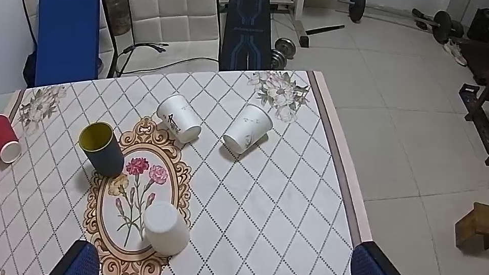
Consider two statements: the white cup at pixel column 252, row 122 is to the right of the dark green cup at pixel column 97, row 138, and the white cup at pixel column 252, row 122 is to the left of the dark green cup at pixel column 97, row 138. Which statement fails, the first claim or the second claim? the second claim
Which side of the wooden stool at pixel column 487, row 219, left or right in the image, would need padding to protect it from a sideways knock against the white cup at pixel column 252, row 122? left
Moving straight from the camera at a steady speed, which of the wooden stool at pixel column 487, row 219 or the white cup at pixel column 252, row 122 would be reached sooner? the white cup
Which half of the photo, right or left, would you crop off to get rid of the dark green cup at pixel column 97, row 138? left
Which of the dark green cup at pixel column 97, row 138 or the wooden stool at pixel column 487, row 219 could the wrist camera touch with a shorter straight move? the dark green cup
